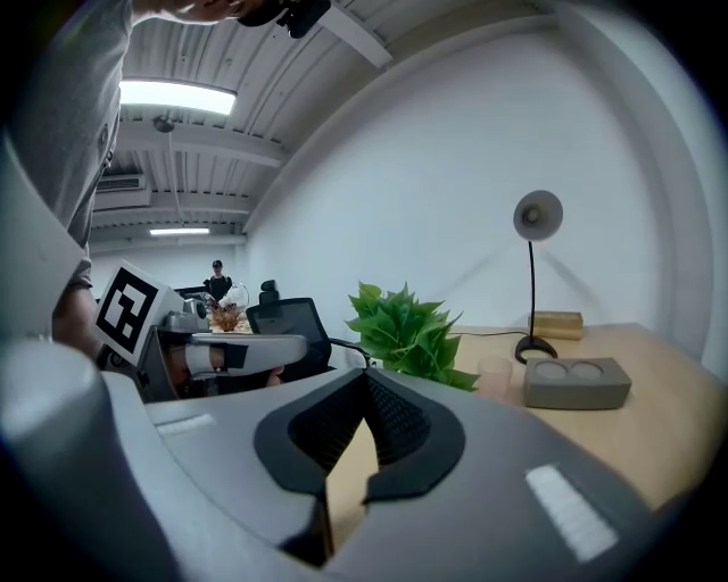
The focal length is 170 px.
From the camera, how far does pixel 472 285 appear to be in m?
0.746

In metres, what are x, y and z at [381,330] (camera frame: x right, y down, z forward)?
(0.026, 0.068, 0.268)

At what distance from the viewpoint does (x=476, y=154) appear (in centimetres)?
61.7

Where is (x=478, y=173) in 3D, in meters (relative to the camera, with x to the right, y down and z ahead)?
(0.530, -0.537, 0.636)

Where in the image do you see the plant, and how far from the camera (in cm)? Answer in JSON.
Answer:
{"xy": [407, 331], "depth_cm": 26.4}

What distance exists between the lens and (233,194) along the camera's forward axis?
2529mm

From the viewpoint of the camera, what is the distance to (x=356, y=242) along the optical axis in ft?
3.975

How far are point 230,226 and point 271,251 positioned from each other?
261.6 centimetres

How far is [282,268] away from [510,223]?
2.312m

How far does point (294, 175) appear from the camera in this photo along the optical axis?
173.0 cm

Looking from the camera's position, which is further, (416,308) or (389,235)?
(389,235)

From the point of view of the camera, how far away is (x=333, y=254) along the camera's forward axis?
139.8 centimetres

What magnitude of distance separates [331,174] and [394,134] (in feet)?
2.080

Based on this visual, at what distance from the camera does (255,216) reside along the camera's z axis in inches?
110.06

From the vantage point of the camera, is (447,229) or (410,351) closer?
(410,351)

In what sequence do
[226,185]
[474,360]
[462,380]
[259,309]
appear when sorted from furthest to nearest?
[226,185] → [259,309] → [474,360] → [462,380]

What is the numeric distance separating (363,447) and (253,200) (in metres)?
3.807

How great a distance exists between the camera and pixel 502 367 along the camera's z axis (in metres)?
0.275
